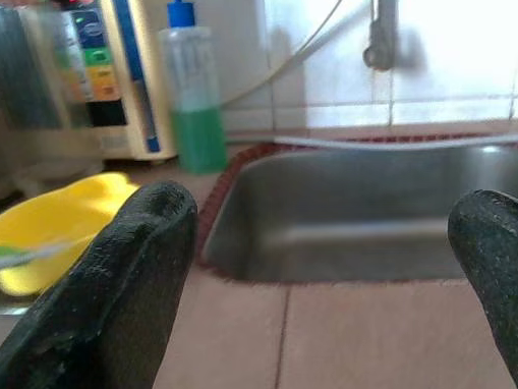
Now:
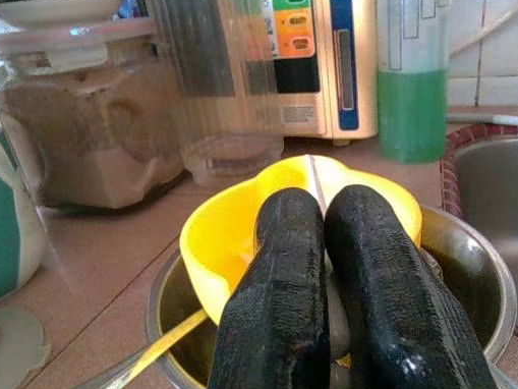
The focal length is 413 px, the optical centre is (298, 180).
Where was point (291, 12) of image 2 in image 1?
[98, 68]
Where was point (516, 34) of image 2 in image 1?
[293, 76]
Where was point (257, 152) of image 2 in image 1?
[77, 173]
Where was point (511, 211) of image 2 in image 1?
[294, 206]
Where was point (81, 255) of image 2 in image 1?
out of view
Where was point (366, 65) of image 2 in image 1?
[161, 106]
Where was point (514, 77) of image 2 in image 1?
[296, 108]
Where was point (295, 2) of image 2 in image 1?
[100, 61]
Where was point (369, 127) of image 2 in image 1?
[170, 150]
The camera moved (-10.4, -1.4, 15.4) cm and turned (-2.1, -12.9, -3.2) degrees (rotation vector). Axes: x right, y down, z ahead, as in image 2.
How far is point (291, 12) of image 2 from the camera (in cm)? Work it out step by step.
In image 1: (98, 68)
Lens distortion: small
Corrected for the turn = (98, 68) rotated by (2.1, 12.9, 3.2) degrees = (208, 53)
Parallax in x = 208 − 291 = -83 px
Pixels from centre = 208 − 298 = -90 px
Depth = (focal length × move right − pixels from centre × move ahead) / parallax = (413 × (-10.4) − (-90) × 15.4) / (-83) = (-4295.2 − (-1386)) / (-83) = -2909.2 / (-83) = 35.1 cm
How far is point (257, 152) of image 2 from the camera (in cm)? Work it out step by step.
In image 1: (77, 173)
Lens distortion: small
Corrected for the turn = (77, 173) rotated by (2.1, 12.9, 3.2) degrees = (186, 150)
Parallax in x = 186 − 257 = -71 px
Pixels from centre = 186 − 298 = -112 px
Depth = (focal length × move right − pixels from centre × move ahead) / parallax = (413 × (-10.4) − (-112) × 15.4) / (-71) = (-4295.2 − (-1724.8)) / (-71) = -2570.4 / (-71) = 36.2 cm
